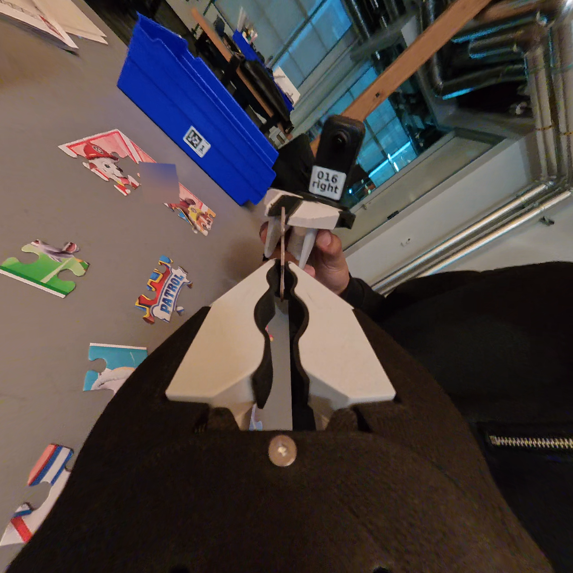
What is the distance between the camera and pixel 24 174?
19.8cm

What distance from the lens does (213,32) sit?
1264mm

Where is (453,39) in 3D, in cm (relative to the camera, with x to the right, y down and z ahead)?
(165.4, -244.5, 237.8)

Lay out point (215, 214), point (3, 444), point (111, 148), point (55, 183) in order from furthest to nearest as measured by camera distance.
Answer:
point (215, 214)
point (111, 148)
point (55, 183)
point (3, 444)

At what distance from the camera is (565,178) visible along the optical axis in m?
2.259

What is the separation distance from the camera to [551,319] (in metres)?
0.257

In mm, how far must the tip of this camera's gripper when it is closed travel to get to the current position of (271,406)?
189

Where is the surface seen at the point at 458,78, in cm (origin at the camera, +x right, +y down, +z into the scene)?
(203.5, -246.5, 284.3)

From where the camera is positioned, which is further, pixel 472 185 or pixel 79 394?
pixel 472 185

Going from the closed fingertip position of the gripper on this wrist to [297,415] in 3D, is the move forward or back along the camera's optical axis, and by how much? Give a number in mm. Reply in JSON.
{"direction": "forward", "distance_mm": 147}

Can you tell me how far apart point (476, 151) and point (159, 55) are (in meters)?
3.870

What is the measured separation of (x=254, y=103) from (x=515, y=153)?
2776 mm

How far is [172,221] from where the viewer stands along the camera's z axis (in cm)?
31.3

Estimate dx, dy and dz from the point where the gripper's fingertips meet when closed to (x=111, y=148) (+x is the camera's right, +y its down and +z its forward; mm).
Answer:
(-217, -157, 146)

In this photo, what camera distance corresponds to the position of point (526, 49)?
71.75 inches

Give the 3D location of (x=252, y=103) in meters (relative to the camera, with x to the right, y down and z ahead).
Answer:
(-0.211, -1.122, 1.474)

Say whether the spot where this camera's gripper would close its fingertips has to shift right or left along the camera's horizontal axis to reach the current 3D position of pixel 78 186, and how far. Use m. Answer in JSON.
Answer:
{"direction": "left", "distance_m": 0.200}

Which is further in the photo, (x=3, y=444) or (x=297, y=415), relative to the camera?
(x=297, y=415)

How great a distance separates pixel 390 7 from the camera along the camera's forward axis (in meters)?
3.722

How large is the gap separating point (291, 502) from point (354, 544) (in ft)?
0.037

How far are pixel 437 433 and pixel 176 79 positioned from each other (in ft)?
1.708

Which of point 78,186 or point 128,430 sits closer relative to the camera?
point 128,430

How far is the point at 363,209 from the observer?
396.4 centimetres

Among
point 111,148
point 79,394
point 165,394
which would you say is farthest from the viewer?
point 111,148

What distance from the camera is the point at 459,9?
2.012m

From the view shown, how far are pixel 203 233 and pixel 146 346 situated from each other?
0.656 feet

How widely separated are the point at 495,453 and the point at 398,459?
26.4 centimetres
